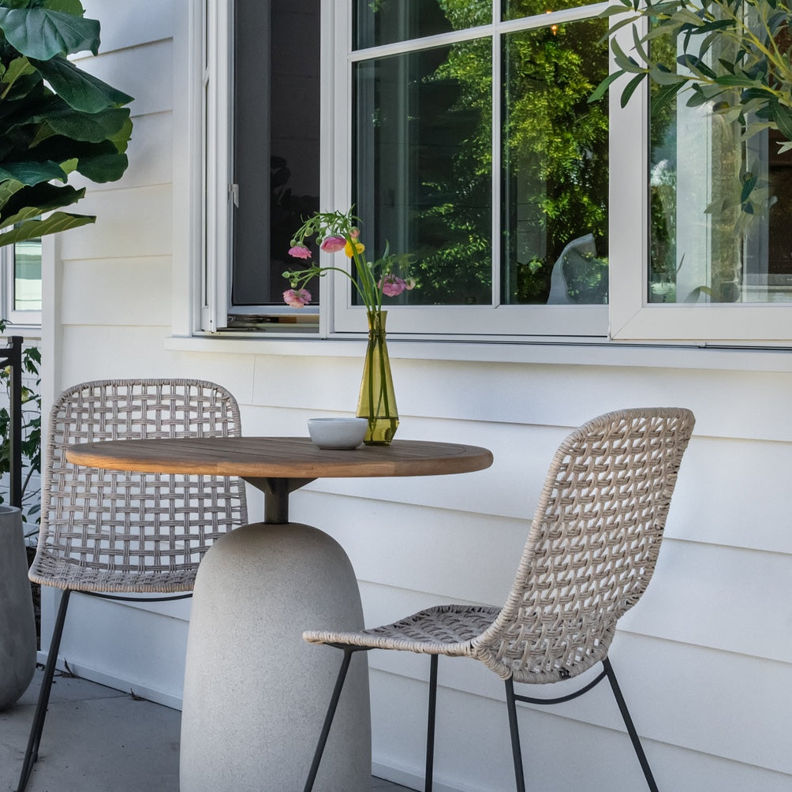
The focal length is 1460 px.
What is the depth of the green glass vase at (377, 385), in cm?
290.0
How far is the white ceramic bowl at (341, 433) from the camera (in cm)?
277.7
